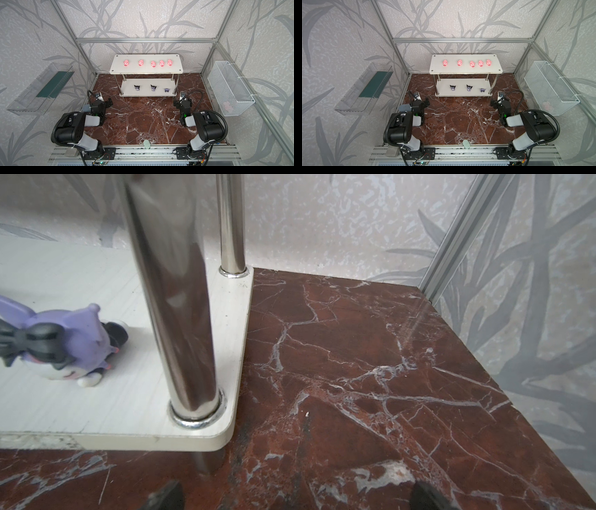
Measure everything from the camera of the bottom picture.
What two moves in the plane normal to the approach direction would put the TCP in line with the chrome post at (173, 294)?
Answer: 3.9 centimetres to the left, then 7.1 centimetres up
